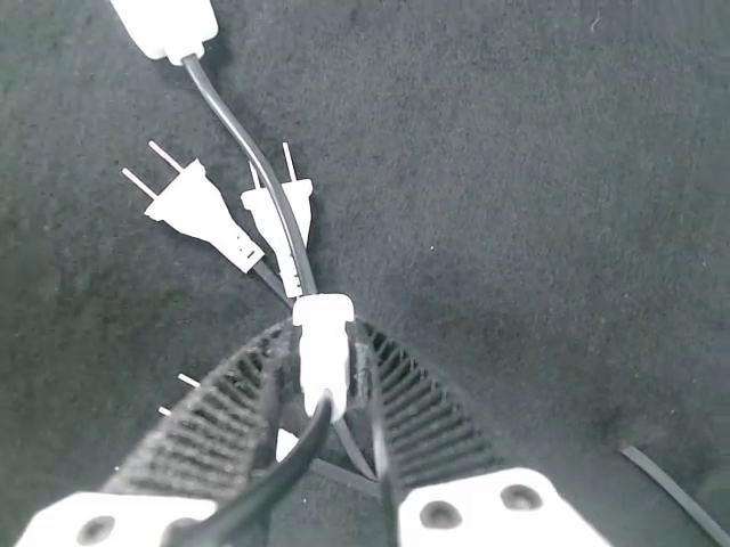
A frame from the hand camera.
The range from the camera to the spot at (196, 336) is 18.0 centimetres.
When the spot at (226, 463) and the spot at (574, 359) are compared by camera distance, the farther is the spot at (574, 359).
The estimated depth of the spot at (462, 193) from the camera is 19.1 centimetres.
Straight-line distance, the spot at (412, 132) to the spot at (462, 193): 2.9 centimetres.
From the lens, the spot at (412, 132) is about 19.0 centimetres away.
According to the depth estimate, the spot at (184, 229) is 17.5 centimetres from the camera.
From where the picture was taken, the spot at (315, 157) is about 18.7 centimetres away.
